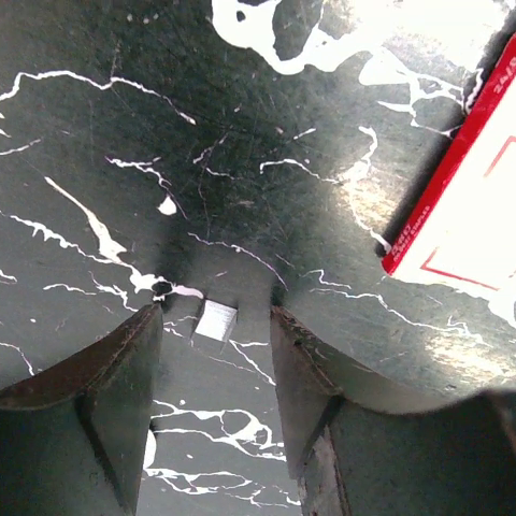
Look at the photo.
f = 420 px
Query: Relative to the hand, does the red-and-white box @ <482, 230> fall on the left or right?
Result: Right.
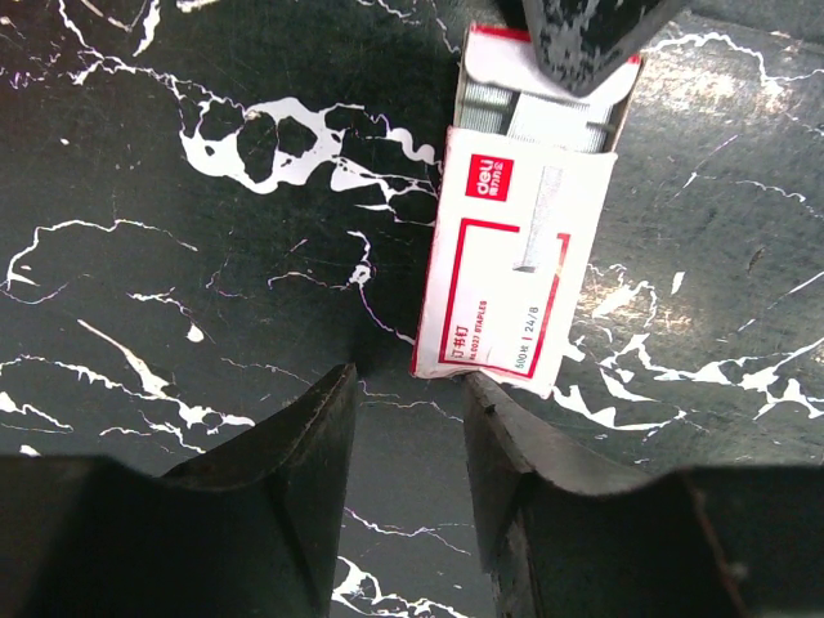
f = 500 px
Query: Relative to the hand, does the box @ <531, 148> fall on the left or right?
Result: Right.
